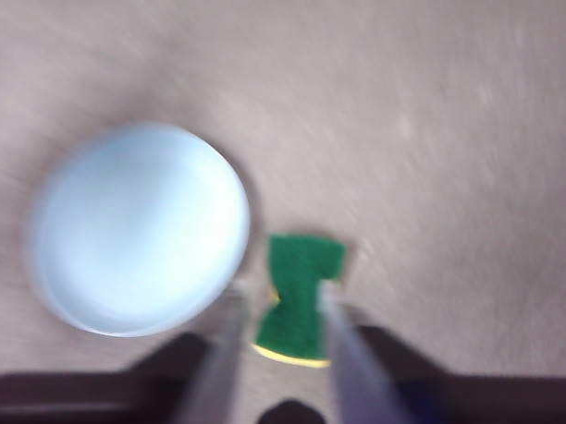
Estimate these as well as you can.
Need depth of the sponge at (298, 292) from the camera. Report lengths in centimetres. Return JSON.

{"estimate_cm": 33.6}

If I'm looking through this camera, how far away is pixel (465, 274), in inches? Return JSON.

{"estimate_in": 14.1}

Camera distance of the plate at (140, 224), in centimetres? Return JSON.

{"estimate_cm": 39.9}

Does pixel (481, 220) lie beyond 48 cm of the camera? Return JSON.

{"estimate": false}

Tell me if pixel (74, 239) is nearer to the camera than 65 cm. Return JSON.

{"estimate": true}

